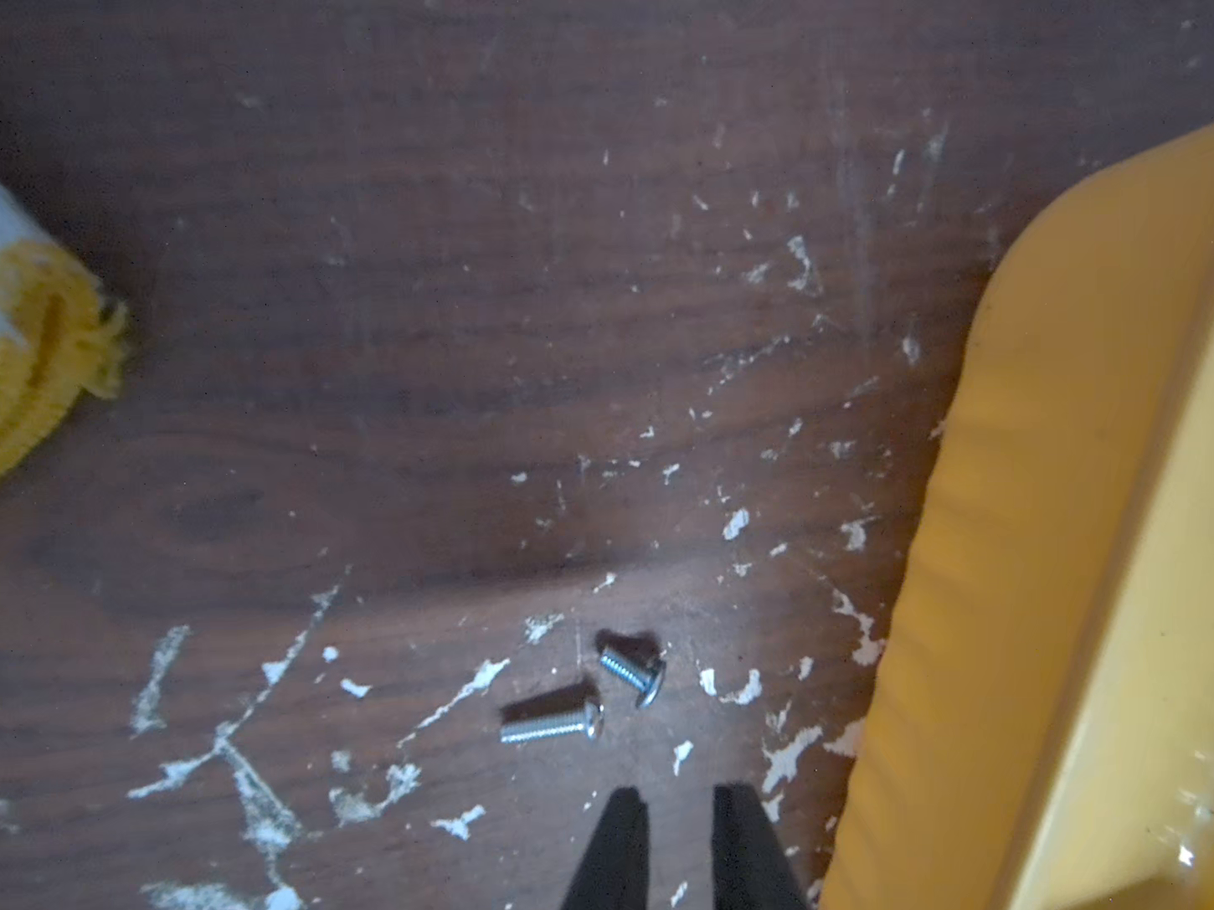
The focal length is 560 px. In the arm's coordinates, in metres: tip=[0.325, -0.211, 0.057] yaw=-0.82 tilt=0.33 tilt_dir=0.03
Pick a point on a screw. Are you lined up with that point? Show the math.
Screw: pixel (584, 720)
Spot straight below the gripper: (638, 695)
Offset right in the image ≈ -0.012 m
Offset up in the image ≈ -0.009 m
Image right, in the arm's axes = (cos(yaw), sin(yaw)) = (cos(-0.82), sin(-0.82)) = (0.682, -0.731)
Image up, in the arm's axes = (-sin(yaw), cos(yaw)) = (0.731, 0.682)
Move = offset right · image right + offset up · image up = -0.012 · (0.682, -0.731) + (-0.009) · (0.731, 0.682) = (-0.015, 0.003) m
New position = tip + move = (0.325, -0.211) + (-0.015, 0.003) = (0.310, -0.208) m
Distance to move = √((-0.015)² + 0.003²) = 0.015 m
Lined up (within 0.02 m)? 0.015 < 0.02, so yes
